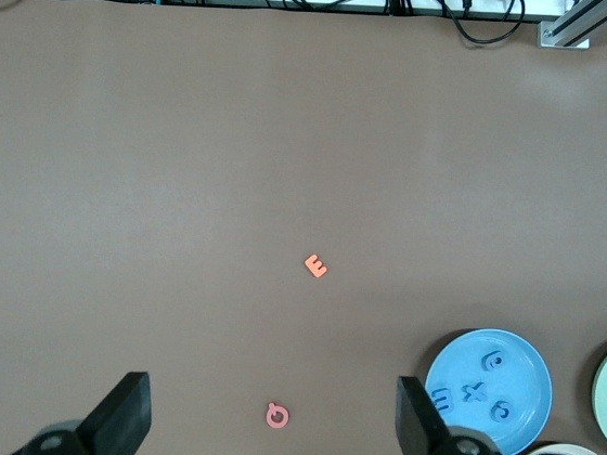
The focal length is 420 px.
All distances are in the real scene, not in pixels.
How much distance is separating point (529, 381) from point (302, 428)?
0.357 meters

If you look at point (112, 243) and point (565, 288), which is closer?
point (112, 243)

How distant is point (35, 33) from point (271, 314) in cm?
55.1

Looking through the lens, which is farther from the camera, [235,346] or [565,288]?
[565,288]

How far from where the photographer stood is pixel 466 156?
66.5cm

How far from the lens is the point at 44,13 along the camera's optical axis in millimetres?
630

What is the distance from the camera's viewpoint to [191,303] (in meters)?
0.624

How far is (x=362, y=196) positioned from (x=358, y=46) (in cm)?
23.7

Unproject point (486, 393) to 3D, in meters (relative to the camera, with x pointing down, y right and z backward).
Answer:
(0.257, 0.282, -0.640)

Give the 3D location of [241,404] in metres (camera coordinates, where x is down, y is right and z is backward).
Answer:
(0.266, -0.093, -0.621)

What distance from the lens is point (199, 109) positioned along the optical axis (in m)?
0.639

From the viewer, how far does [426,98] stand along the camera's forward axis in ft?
2.182

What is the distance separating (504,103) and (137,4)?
0.592 metres

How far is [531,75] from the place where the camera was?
26.76 inches

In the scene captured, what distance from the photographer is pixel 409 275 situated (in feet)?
2.129

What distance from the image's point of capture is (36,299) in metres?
0.608

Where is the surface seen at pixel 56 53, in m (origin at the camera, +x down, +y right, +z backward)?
(-0.261, -0.370, -0.628)

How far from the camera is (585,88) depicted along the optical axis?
26.97 inches

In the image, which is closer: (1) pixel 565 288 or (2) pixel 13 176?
(2) pixel 13 176

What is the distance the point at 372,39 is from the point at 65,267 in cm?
58.2

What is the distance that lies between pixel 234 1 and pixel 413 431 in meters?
0.687
